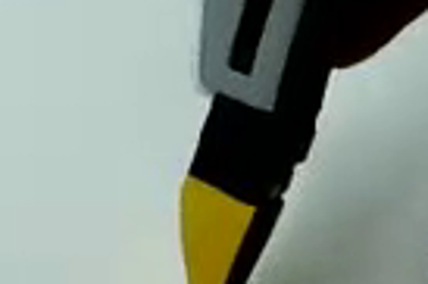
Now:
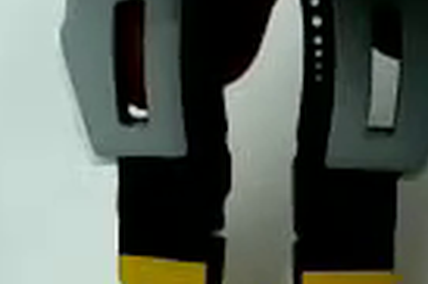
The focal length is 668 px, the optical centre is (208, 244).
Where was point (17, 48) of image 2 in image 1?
[153, 66]
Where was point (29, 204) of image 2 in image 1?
[139, 212]
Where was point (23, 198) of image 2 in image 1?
[134, 205]
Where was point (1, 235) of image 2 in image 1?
[106, 235]
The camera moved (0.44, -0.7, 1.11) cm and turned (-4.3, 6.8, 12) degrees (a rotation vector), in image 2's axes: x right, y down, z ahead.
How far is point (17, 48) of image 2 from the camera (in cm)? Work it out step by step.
Match in image 1: (153, 66)
Lens distortion: too large to triangulate
Estimated depth ≈ 25.8 cm
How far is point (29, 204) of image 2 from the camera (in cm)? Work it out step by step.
Match in image 1: (139, 212)
Lens distortion: small
With the camera's turn undone = (139, 212) rotated by (4.3, -6.8, -12) degrees = (47, 185)
Disparity in y = 185 − 204 = -19 px
Pixels from centre = 185 − 244 = -59 px
Depth = (focal length × move down − pixels from centre × move ahead) / disparity = (668 × (-0.7) − (-59) × 1.11) / (-19) = (-467.6 − (-65.49)) / (-19) = -402.11 / (-19) = 21.2 cm
